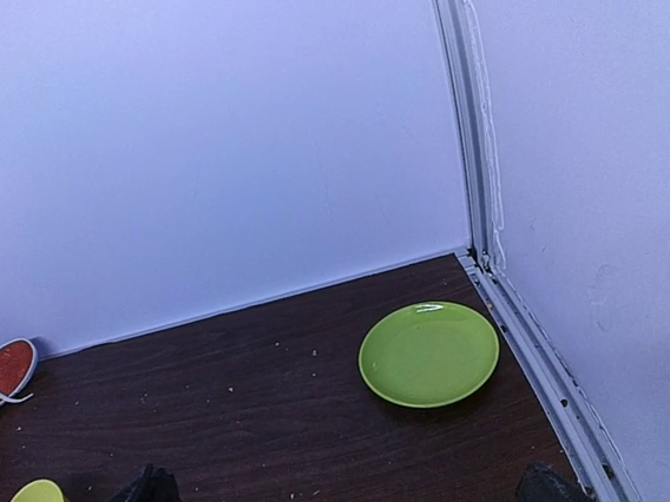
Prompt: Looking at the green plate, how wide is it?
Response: 0.147 metres

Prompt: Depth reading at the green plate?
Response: 0.414 metres

